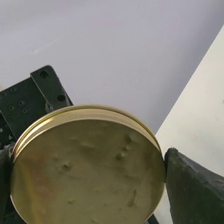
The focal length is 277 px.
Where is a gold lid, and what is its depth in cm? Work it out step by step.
Position in the image: (85, 180)
Edges: (12, 170), (164, 179)
Size in pixels = sqrt((164 - 12)^2 + (179 - 170)^2) = 152 px
True size: about 7.4 cm
Depth = focal length * true size / size in pixels = 277 * 7.4 / 152 = 13.5 cm
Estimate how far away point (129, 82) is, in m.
0.688
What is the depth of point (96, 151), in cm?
13.0
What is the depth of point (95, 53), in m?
0.655
